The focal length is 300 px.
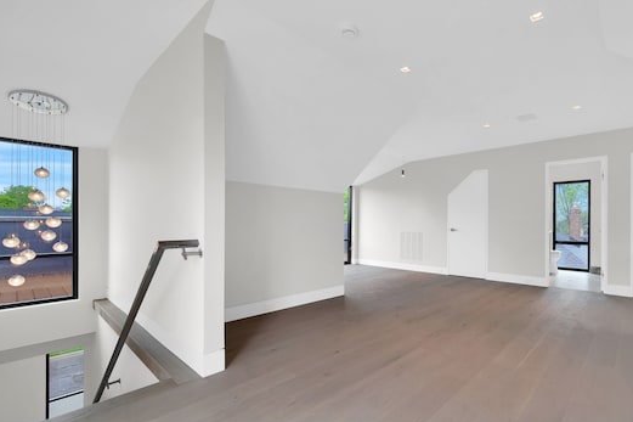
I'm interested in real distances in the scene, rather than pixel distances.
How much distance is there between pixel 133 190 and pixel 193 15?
2.12 m

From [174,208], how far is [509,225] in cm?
562

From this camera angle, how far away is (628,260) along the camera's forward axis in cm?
416

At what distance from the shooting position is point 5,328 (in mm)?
4134

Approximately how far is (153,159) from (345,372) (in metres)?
2.70

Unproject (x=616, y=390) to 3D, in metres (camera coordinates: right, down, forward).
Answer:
(1.97, 1.18, 1.75)

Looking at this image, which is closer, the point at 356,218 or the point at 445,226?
the point at 445,226

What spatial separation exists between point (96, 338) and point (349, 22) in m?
5.26

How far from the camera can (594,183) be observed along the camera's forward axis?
6.93m

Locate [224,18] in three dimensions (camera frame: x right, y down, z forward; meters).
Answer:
(-0.67, -1.43, 2.36)

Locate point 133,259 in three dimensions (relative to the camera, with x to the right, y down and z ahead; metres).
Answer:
(-2.12, 0.58, 3.73)

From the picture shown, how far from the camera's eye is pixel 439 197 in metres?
6.52

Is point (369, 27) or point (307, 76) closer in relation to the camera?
point (369, 27)

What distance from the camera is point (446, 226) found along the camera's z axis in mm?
6381

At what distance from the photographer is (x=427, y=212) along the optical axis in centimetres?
675

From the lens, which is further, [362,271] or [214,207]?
[362,271]

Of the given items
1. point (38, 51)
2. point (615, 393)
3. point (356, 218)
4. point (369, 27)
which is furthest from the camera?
point (356, 218)

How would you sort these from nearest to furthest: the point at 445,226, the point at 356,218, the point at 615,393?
the point at 615,393, the point at 445,226, the point at 356,218

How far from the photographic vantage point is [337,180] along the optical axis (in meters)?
4.45

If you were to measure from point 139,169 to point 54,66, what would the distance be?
43.9 inches

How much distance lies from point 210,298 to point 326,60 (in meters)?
2.36

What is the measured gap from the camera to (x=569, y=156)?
4.78 m

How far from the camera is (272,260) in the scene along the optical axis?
3.90 m
